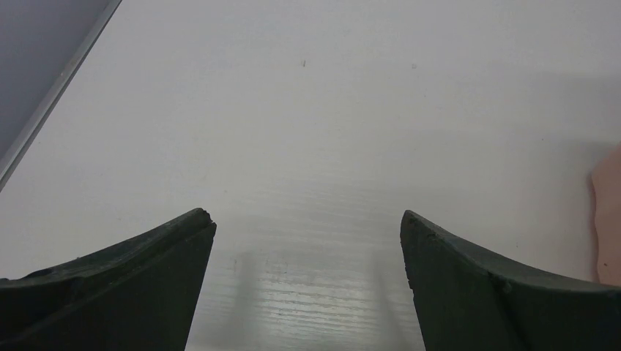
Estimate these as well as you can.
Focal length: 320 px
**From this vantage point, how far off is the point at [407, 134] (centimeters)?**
Estimated at 24.0cm.

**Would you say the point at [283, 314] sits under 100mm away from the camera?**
No.

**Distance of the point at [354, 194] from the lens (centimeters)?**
Estimated at 21.7cm.

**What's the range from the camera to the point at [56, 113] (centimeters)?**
Approximately 26.0cm.

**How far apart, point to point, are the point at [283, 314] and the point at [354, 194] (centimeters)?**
Looks like 8.8cm.

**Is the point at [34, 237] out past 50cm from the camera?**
No.

